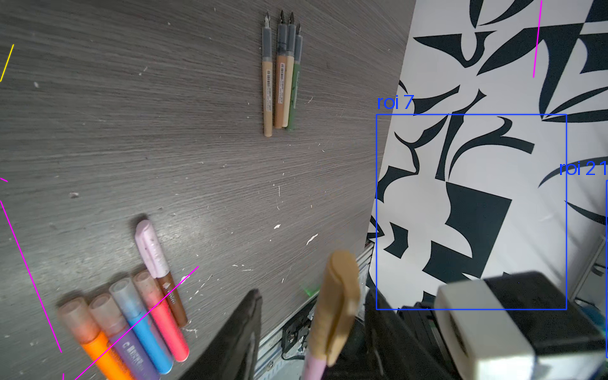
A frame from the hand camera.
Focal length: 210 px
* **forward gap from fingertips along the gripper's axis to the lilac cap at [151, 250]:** 90 mm.
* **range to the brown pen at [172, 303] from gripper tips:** 215 mm.
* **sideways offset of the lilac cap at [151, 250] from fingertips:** Left: 148 mm.
